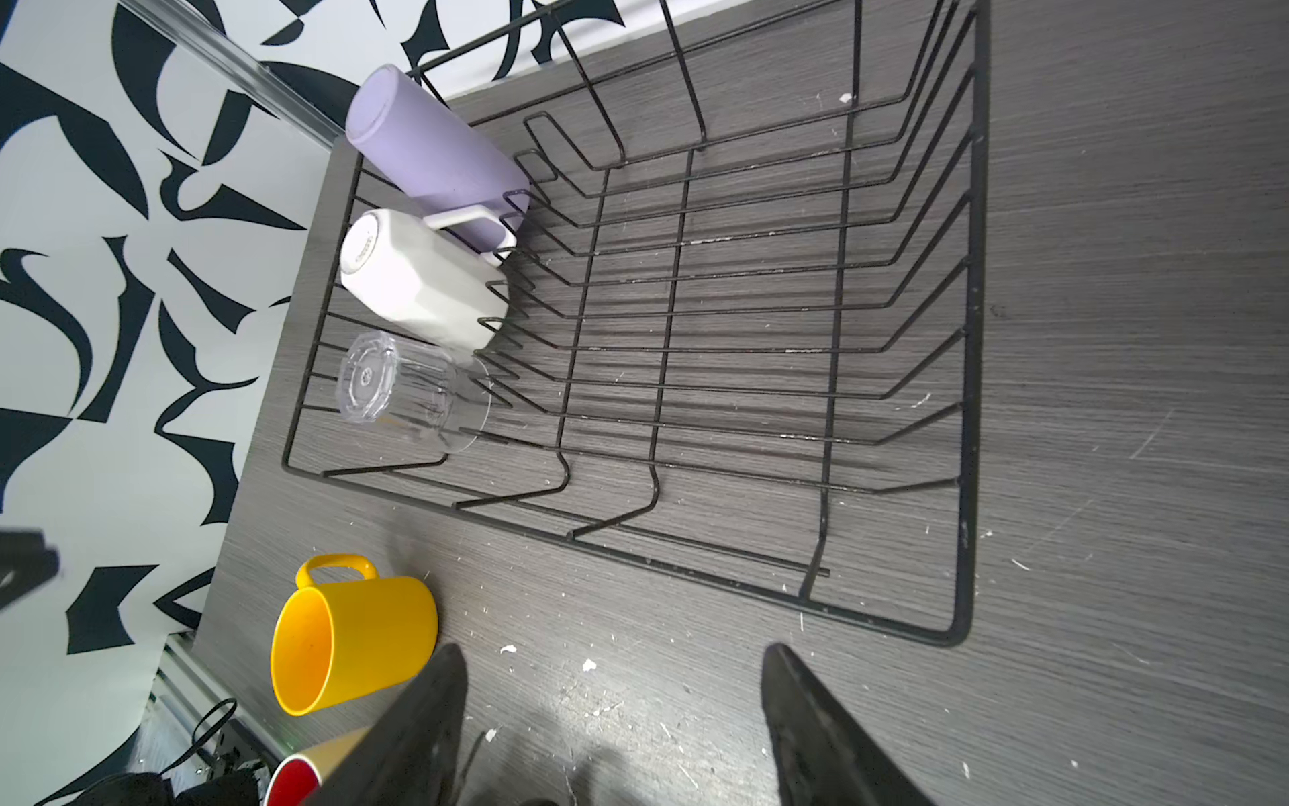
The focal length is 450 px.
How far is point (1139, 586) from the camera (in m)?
0.207
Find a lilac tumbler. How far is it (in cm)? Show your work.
Location: (436, 158)
Opposite edges: (408, 196), (465, 123)
Size in pixels = √((465 - 408)² + (196 - 123)²) = 93 px
Physical size ≈ 6.7 cm
Depth = focal length · physical size / size in pixels = 450 · 6.7 / 93 = 32.4 cm
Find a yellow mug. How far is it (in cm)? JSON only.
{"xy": [356, 633], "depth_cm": 32.3}
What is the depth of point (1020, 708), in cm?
21.7
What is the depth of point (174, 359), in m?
0.579
